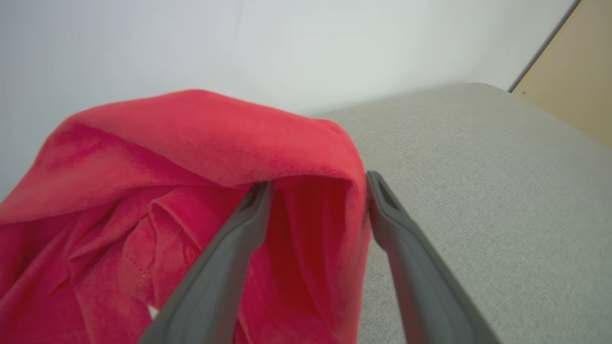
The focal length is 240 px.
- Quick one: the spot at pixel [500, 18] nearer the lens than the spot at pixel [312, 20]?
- No.
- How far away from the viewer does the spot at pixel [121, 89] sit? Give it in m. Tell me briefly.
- 0.268 m or so.
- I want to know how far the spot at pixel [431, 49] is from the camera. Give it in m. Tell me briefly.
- 0.459 m or so.
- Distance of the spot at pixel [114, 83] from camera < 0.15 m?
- No.
